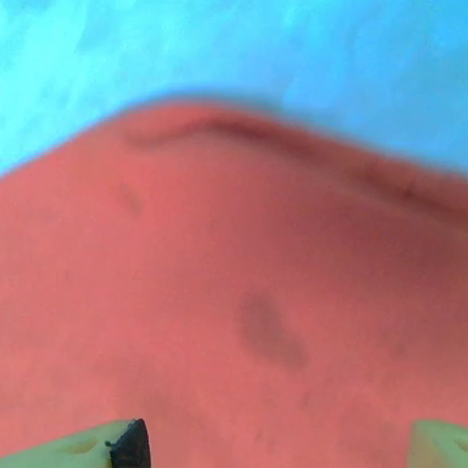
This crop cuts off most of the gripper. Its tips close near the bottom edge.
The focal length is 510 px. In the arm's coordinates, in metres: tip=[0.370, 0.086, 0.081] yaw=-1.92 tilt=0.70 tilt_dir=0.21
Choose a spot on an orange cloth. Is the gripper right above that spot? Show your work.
Orange cloth: pixel (266, 288)
Spot straight below the gripper: (369, 394)
Error right in the picture ≈ -0.034 m
Error up in the picture ≈ 0.033 m
Picture right, in the arm's axes = (cos(yaw), sin(yaw)) = (cos(-1.92), sin(-1.92)) = (-0.342, -0.940)
Picture up, in the arm's axes = (-sin(yaw), cos(yaw)) = (0.940, -0.342)
Move = error right × picture right + error up × picture up = -0.034 × (-0.342, -0.940) + 0.033 × (0.940, -0.342) = (0.043, 0.021) m
New position = tip + move = (0.370, 0.086) + (0.043, 0.021) = (0.413, 0.107) m
Distance to move = √(0.043² + 0.021²) = 0.048 m
Lined up (within 0.02 m)? 0.048 ≥ 0.02, so no
